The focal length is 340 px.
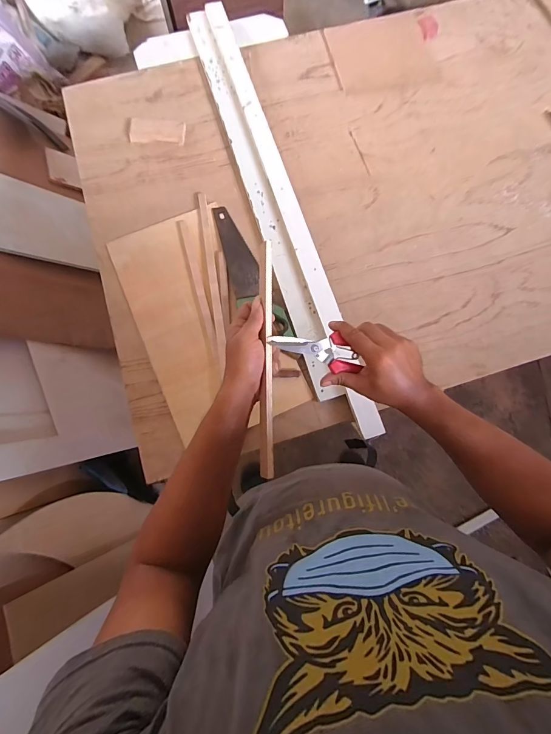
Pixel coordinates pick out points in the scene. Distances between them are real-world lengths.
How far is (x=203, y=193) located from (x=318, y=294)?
0.428 m

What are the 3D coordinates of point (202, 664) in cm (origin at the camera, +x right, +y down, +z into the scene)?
(-5.4, 22.0, 25.4)

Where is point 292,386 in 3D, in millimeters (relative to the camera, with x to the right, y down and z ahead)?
(40, 45, 816)

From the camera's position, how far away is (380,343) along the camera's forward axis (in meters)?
0.448

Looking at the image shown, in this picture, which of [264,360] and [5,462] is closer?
[264,360]

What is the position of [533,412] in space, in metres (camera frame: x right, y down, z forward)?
(1.116, 0.195, 1.486)

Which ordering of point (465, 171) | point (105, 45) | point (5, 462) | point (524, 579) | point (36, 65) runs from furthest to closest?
point (105, 45) → point (36, 65) → point (5, 462) → point (465, 171) → point (524, 579)

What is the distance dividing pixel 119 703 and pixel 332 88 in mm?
1334

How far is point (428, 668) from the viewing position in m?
0.220

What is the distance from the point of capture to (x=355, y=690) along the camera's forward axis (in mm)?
214

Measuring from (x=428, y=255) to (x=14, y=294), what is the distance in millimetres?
1371

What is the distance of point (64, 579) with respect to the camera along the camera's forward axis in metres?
1.010

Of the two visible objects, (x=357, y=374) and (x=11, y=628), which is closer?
(x=357, y=374)

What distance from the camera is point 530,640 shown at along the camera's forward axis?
0.733ft

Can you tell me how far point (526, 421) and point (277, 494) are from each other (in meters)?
1.452

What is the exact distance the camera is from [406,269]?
88.3 centimetres

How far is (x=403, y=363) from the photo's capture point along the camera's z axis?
450 millimetres

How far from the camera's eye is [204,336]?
0.841 meters

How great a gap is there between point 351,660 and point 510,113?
1367 millimetres

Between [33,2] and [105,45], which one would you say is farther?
[105,45]

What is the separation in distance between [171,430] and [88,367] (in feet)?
2.512

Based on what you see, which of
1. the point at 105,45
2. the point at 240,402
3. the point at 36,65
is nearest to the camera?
the point at 240,402

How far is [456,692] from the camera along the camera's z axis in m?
0.204
